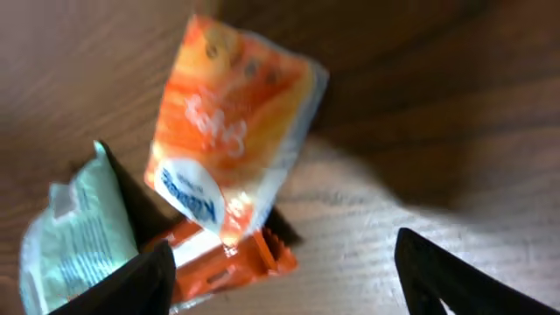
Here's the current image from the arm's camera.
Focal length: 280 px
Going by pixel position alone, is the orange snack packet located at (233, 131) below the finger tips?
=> no
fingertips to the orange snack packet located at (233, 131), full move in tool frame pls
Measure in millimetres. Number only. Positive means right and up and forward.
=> (-15, 38, 21)
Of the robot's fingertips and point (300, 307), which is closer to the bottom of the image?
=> point (300, 307)
